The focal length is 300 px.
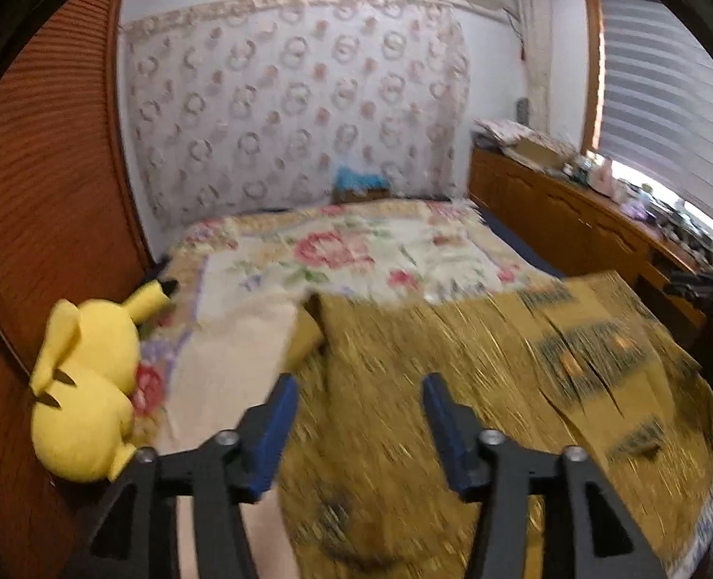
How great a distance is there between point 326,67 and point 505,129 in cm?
125.6

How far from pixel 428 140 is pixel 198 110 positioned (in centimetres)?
154.3

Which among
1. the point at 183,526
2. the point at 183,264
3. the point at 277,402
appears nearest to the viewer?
the point at 277,402

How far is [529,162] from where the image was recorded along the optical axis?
1.488m

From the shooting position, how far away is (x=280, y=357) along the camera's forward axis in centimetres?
21.9

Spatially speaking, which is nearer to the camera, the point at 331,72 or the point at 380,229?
the point at 380,229

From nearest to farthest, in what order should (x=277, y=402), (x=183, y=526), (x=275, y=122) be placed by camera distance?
(x=277, y=402)
(x=183, y=526)
(x=275, y=122)

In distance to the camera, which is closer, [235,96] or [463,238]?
[463,238]

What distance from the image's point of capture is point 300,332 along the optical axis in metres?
0.233

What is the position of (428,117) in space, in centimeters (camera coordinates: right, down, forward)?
(49.2, -119.7, 175.8)

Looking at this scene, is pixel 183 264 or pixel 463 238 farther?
pixel 463 238

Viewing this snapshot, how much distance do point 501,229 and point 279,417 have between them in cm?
139.6

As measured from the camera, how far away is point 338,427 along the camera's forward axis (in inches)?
7.48

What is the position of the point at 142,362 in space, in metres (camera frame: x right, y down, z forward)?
(-0.446, 0.146, 0.483)

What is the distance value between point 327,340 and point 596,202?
1555 mm

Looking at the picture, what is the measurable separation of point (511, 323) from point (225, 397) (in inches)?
11.33

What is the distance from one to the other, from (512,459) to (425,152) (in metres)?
2.154

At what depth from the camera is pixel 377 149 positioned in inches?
72.81

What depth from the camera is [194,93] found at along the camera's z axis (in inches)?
51.36

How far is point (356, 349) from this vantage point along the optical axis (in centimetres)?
23.6

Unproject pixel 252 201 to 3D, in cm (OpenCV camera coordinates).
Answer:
(-68.8, -59.1, 182.6)

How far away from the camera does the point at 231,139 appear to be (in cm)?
156.0

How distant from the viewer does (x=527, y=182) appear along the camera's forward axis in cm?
152.6
